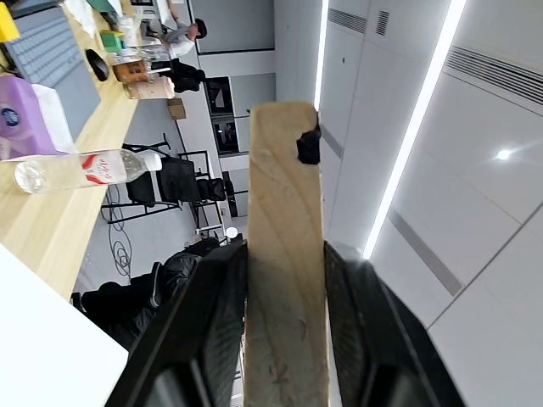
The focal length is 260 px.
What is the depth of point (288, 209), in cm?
9.2
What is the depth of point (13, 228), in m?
0.411
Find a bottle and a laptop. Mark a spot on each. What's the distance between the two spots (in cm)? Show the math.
Bottle: at (44, 174), depth: about 43.6 cm
Laptop: at (46, 55), depth: about 56.0 cm
Offset across the image: about 31.2 cm
Depth offset = 56.0 - 43.6 = 12.4 cm
Total distance = sqrt(offset across the image^2 + depth offset^2) = sqrt(31.2^2 + 12.4^2) = 33.6 cm
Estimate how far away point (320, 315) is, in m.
0.087
